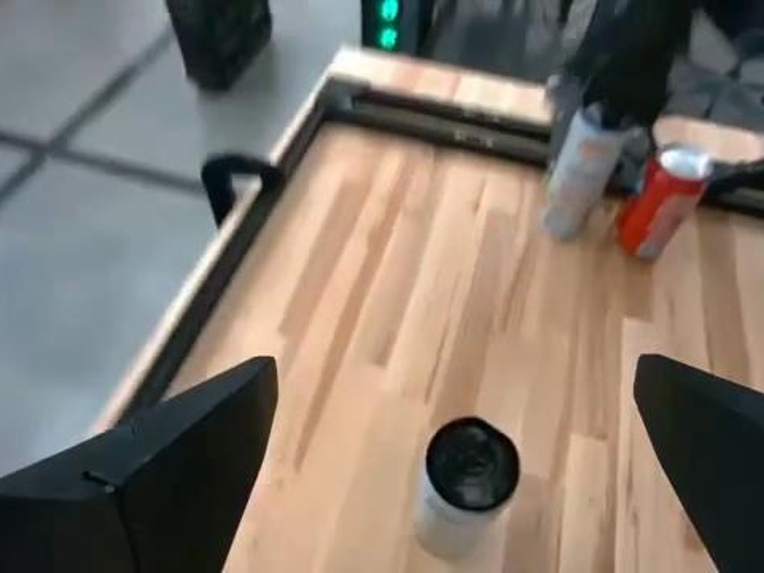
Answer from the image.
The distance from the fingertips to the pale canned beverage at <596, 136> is 44.8 cm.
